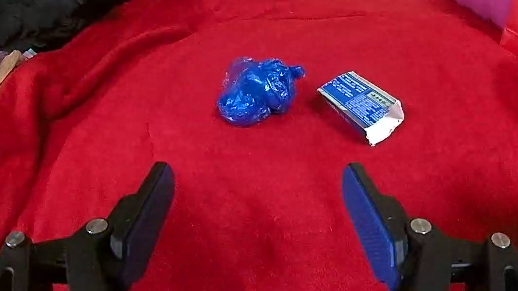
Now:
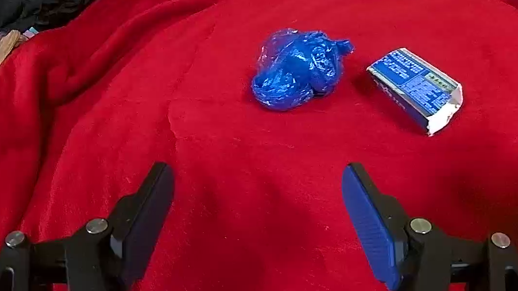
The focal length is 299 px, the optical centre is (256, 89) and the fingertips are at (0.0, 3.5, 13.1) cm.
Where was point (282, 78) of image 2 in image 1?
[242, 98]
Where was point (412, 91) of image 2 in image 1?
[354, 107]
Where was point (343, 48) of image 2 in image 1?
[296, 72]
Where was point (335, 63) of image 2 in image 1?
[288, 85]
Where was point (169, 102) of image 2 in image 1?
[151, 118]
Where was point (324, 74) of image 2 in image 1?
[278, 94]
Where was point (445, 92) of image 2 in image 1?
[383, 108]
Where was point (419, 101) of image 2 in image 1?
[359, 115]
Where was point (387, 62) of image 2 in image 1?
[336, 84]
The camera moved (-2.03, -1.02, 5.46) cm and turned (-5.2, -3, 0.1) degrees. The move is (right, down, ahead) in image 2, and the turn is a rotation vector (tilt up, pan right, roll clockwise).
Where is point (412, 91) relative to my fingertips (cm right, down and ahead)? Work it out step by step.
Match in image 1: (354, 107)
Lens distortion: too large to triangulate
Depth ≈ 24.5 cm
Right of the camera ≈ 14.3 cm
Down from the camera ≈ 0.1 cm
Offset = (right, down, depth) − fingertips = (14.3, 0.1, 24.5) − (0.0, 3.5, 13.1) = (14.3, -3.4, 11.4) cm
Between the fingers? no
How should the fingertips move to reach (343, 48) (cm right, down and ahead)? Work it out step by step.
Match in image 1: (296, 72)
Lens distortion: too large to triangulate
Depth ≈ 28.4 cm
Right of the camera ≈ 8.6 cm
Down from the camera ≈ -4.1 cm
Offset = (right, down, depth) − fingertips = (8.6, -4.1, 28.4) − (0.0, 3.5, 13.1) = (8.6, -7.6, 15.3) cm
Between the fingers? no
